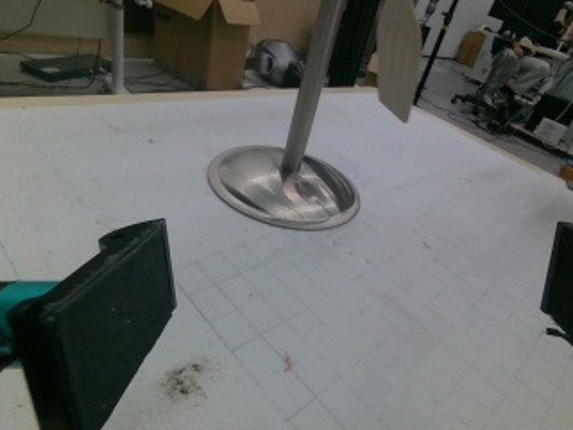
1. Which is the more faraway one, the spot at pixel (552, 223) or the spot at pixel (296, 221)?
The spot at pixel (552, 223)
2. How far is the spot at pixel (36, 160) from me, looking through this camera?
328 mm
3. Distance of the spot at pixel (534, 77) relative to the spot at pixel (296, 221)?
3523 mm
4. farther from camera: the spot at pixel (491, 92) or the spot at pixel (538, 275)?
The spot at pixel (491, 92)
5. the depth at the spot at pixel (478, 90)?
3275 mm
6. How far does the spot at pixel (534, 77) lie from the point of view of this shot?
2992 mm
